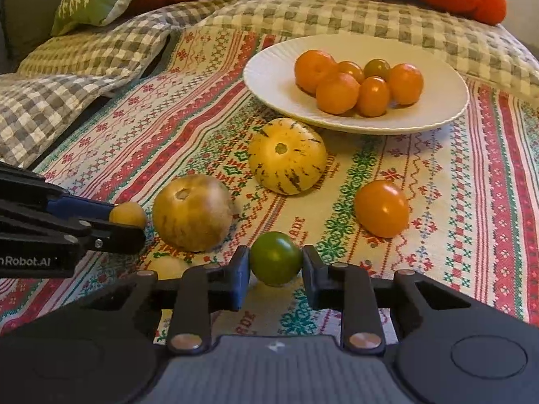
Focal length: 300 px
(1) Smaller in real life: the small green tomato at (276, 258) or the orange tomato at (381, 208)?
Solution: small green tomato
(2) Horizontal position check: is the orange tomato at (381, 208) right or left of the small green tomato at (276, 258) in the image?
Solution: right
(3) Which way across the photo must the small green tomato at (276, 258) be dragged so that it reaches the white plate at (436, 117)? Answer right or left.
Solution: right
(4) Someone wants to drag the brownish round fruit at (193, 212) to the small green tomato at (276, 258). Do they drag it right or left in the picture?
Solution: right
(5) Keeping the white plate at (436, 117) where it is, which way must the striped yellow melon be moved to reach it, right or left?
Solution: right
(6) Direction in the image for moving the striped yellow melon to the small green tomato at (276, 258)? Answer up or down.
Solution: down
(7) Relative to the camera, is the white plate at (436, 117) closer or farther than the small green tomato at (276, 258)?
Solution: farther
